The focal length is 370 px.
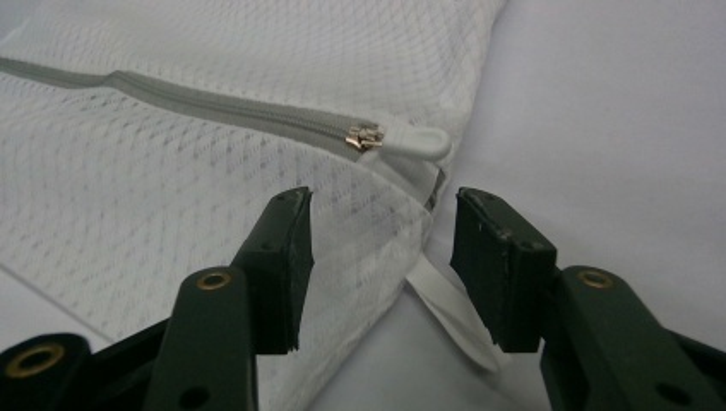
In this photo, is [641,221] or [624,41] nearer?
[641,221]

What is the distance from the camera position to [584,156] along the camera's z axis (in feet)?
0.421

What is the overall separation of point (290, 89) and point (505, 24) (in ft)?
0.348

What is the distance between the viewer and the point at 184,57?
200mm

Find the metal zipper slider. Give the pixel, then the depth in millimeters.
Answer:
[363,136], 133 millimeters

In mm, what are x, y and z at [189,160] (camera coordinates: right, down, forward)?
(-75, -19, 160)

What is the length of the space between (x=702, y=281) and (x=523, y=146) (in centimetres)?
6.4

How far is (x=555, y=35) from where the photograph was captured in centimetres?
16.5

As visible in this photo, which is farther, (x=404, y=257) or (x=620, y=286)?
(x=404, y=257)

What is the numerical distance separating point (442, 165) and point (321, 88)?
2.99 inches

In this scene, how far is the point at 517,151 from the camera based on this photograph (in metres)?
0.135

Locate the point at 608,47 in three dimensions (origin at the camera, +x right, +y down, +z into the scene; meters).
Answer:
(0.103, -0.066, 0.155)

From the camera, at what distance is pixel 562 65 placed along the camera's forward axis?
0.504 ft

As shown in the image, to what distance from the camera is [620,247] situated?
0.361ft

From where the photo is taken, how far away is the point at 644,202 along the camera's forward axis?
115 millimetres

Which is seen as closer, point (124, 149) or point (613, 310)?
point (613, 310)

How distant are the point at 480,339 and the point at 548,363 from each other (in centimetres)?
3.7

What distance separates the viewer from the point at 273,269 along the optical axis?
69 millimetres
